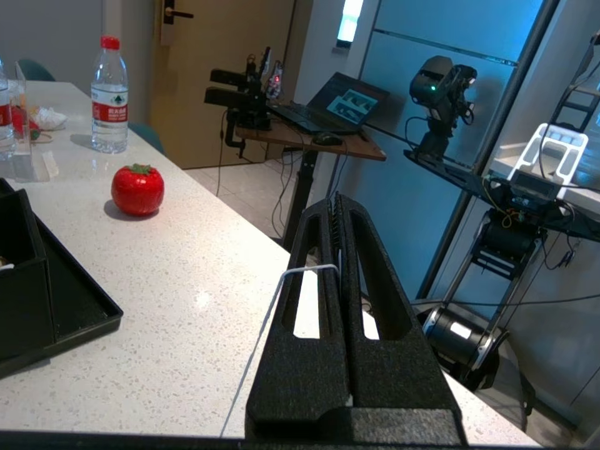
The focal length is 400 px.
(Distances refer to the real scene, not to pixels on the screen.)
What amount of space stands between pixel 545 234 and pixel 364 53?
3.522ft

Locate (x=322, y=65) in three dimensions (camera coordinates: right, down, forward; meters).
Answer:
(0.198, -1.411, 3.565)

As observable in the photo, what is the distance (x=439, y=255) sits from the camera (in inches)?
61.48

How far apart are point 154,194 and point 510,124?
1297 mm

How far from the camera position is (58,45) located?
197.5 centimetres

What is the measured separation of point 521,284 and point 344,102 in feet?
3.031

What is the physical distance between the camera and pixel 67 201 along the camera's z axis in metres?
0.616

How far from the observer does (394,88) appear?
1646 mm

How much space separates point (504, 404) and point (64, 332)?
47.63 inches

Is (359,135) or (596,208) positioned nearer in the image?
(596,208)

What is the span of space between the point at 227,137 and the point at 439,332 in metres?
0.940

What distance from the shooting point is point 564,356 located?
132.2 cm

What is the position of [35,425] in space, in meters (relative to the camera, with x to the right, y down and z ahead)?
(-0.207, 0.158, 0.315)

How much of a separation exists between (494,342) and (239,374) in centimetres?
93.1

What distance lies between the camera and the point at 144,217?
2.026 ft

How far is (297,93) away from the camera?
346.3 cm

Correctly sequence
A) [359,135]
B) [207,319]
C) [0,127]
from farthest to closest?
[359,135] > [0,127] > [207,319]

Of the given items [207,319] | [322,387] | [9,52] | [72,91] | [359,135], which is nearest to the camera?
[322,387]

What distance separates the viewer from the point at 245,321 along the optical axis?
462 millimetres

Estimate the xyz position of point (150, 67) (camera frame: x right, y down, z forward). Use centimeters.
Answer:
(-92.1, -97.7, 248.9)

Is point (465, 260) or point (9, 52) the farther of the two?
point (9, 52)

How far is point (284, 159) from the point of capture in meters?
3.501

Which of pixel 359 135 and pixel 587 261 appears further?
pixel 359 135
